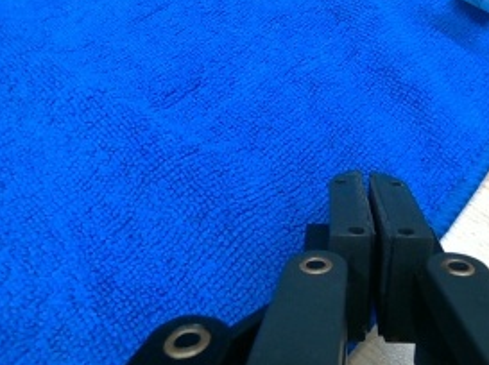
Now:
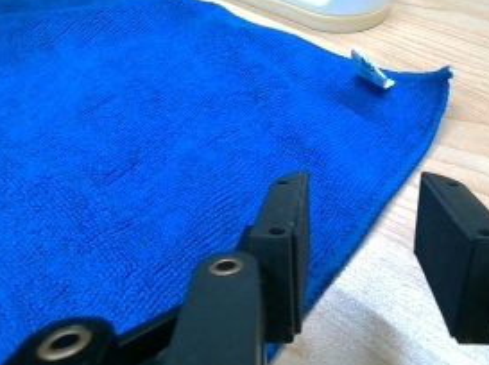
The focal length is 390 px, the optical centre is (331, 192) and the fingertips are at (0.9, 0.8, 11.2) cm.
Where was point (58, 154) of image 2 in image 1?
[109, 67]
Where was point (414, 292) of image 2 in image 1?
out of view
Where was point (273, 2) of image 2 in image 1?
out of view
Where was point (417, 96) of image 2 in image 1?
out of view
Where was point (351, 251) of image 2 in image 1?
[460, 209]
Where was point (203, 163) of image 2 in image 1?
[281, 98]
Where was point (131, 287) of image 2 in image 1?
[209, 229]
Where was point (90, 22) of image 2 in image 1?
out of view
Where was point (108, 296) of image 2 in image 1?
[182, 235]
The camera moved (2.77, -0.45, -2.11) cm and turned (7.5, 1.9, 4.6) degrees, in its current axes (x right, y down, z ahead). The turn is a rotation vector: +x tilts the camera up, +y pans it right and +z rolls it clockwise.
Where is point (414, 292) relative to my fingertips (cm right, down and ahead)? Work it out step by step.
Match in image 1: out of view, so can't triangulate
Estimated depth ≈ 13.2 cm
Right of the camera = (x - centre x) * depth / focal length = (414 - 331) * 13.2 / 390 = 2.8 cm
Down from the camera = (y - centre y) * depth / focal length = (292 - 192) * 13.2 / 390 = 3.4 cm
Offset = (right, down, depth) - fingertips = (2.8, 3.4, 13.2) - (0.9, 0.8, 11.2) = (1.9, 2.6, 2.0) cm
Between the fingers? no
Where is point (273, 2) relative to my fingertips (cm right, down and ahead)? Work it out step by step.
Match in image 1: out of view, so can't triangulate
Estimated depth ≈ 23.9 cm
Right of the camera = (x - centre x) * depth / focal length = (273 - 331) * 23.9 / 390 = -3.6 cm
Down from the camera = (y - centre y) * depth / focal length = (2 - 192) * 23.9 / 390 = -11.6 cm
Offset = (right, down, depth) - fingertips = (-3.6, -11.6, 23.9) - (0.9, 0.8, 11.2) = (-4.5, -12.4, 12.7) cm
Between the fingers? no
